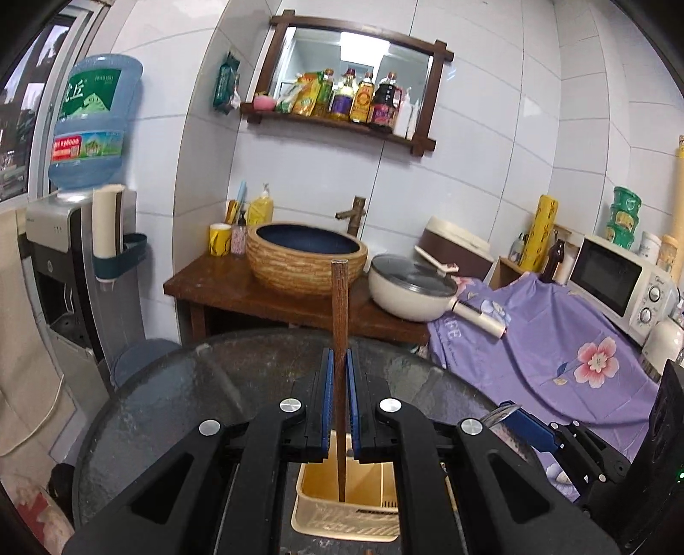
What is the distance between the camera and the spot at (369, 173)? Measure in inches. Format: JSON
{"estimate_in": 38.3}

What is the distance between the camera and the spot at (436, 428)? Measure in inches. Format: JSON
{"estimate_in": 2.8}

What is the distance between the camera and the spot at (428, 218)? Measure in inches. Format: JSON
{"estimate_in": 41.4}

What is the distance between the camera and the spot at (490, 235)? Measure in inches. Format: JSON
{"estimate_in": 42.5}

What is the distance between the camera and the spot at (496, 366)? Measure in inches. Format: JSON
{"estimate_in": 25.5}

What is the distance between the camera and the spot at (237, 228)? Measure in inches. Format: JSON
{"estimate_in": 35.5}

